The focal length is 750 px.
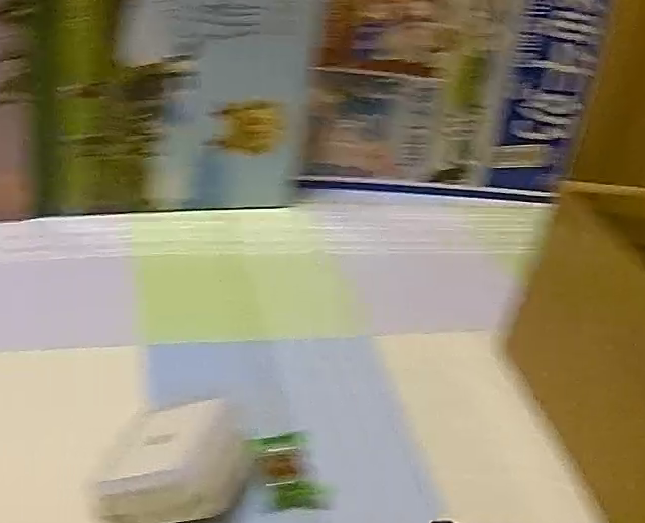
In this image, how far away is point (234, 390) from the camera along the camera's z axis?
42.2 centimetres

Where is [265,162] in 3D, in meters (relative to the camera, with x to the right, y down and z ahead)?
(-0.043, -0.077, 0.579)

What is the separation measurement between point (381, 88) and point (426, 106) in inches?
1.84

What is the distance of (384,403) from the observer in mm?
440

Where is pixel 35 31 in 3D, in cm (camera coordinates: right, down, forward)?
(-18.2, -15.6, 45.3)

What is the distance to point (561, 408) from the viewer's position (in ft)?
1.440

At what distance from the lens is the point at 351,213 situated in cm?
62.6

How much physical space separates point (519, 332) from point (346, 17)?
0.276 m

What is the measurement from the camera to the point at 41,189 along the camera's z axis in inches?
20.45

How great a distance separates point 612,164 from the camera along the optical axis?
2.913ft

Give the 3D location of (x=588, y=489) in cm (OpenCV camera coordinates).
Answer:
(16.0, 12.7, 40.7)

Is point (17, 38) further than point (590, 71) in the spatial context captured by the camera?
No

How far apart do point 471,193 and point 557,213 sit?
25.7 centimetres

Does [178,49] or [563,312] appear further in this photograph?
[178,49]

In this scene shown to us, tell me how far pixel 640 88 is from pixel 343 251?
501mm

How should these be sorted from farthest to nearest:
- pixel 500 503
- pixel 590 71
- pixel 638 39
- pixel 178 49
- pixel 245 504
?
pixel 638 39 → pixel 590 71 → pixel 178 49 → pixel 500 503 → pixel 245 504

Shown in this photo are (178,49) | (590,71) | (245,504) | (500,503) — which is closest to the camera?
(245,504)

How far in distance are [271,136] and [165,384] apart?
0.233 m

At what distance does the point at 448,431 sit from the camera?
1.414 ft

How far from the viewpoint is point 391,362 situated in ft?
1.554

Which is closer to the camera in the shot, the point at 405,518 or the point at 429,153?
the point at 405,518

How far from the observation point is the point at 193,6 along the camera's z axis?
0.486 meters

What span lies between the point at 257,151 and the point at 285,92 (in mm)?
52
